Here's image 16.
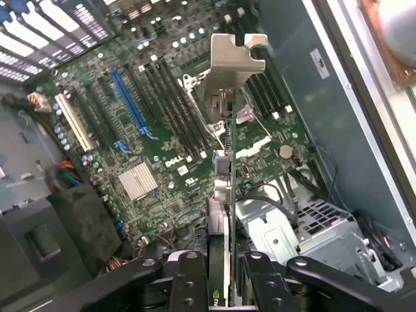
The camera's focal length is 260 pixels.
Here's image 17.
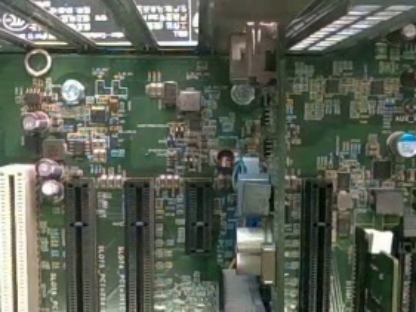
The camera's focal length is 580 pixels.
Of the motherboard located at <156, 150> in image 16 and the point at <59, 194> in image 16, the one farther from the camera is the motherboard located at <156, 150> in image 16.
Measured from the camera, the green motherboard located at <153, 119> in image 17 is 20.2 cm away.
